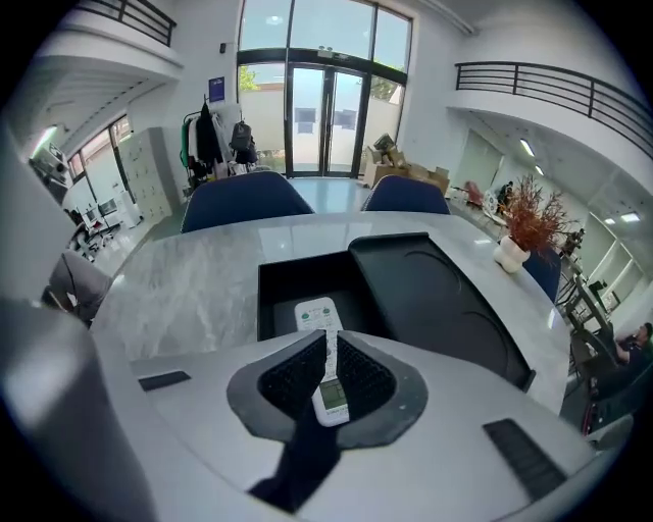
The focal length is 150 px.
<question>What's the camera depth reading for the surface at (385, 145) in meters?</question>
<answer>Around 2.56 m</answer>
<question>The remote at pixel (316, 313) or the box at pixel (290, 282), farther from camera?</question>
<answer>The box</answer>
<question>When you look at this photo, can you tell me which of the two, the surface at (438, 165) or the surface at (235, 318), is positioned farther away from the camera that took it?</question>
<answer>The surface at (438, 165)</answer>
